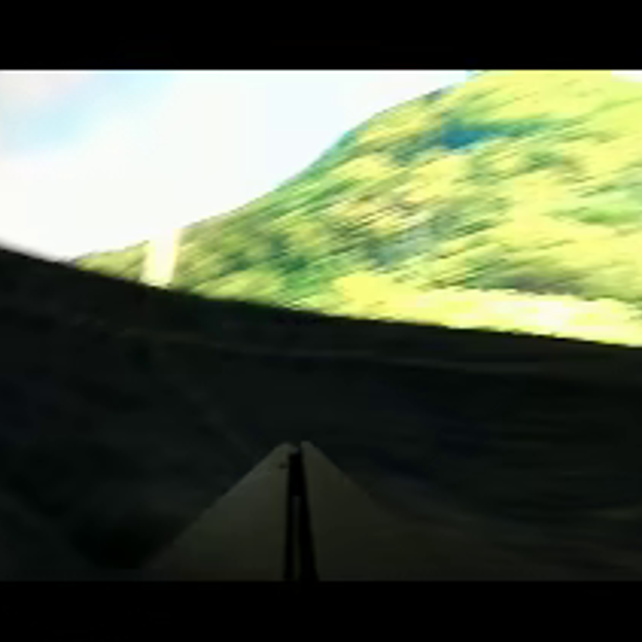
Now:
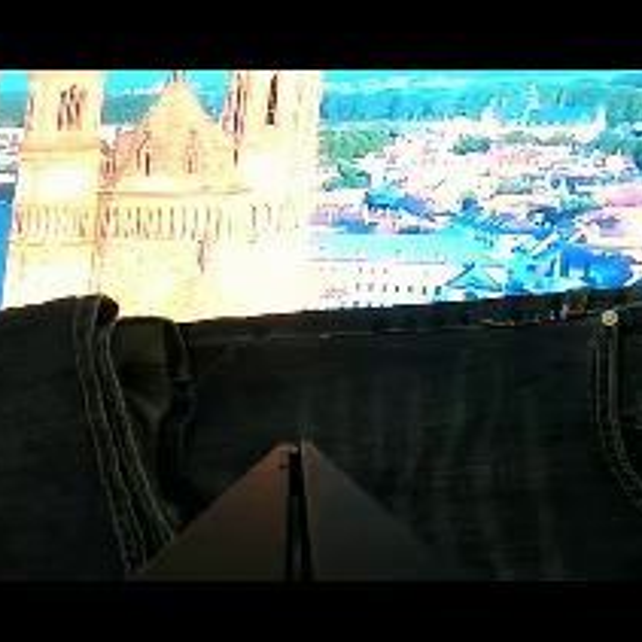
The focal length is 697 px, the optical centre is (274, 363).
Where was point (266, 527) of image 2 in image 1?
on the gripper
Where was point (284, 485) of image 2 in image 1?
on the gripper
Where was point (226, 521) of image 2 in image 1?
on the gripper
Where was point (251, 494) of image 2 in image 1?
on the gripper
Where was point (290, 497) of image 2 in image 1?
on the gripper
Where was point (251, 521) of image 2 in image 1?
on the gripper
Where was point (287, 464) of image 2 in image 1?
on the gripper
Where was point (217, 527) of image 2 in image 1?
on the gripper
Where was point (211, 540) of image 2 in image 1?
on the gripper
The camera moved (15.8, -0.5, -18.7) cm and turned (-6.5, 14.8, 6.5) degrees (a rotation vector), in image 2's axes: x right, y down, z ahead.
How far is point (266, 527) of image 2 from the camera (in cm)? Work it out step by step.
Same point in image 1: it moves with the camera, so can't triangulate
Depth by eye ≈ 14.0 cm
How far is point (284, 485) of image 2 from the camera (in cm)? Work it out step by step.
Same point in image 1: it moves with the camera, so can't triangulate
Depth by eye ≈ 16.3 cm
